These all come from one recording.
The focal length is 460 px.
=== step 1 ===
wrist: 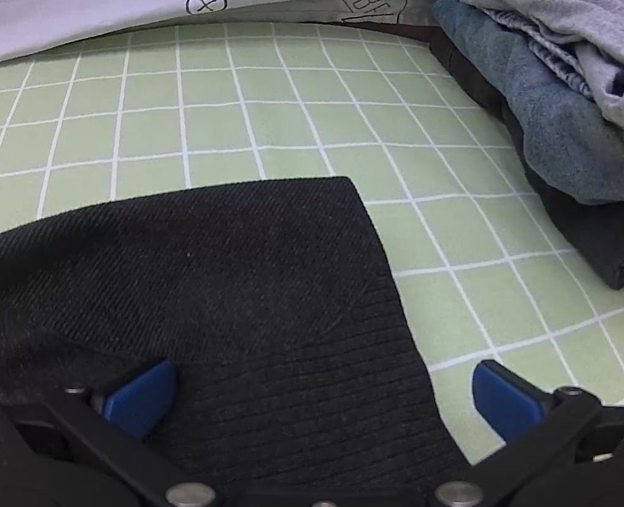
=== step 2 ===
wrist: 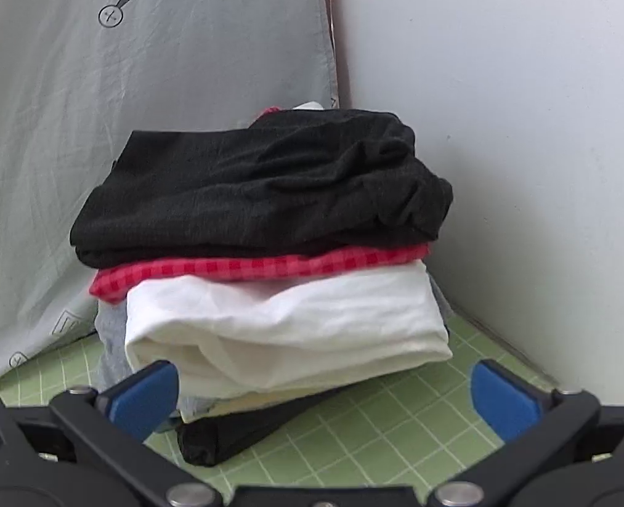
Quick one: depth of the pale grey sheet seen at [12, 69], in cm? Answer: 41.6 cm, roughly.
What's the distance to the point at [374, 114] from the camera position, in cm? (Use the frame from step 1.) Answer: Somewhere near 29.0 cm.
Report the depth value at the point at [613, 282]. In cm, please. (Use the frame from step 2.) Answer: Estimated at 32.2 cm.
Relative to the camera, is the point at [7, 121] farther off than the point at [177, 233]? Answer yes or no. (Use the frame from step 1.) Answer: Yes
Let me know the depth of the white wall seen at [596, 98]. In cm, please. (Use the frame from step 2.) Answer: It's about 27.8 cm away.
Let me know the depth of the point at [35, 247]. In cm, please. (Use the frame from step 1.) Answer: Maybe 13.0 cm.
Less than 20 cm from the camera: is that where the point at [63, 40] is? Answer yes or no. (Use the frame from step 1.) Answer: No
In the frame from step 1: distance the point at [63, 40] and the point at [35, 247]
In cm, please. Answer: 23.6 cm
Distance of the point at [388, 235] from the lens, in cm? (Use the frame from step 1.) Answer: Around 22.2 cm.
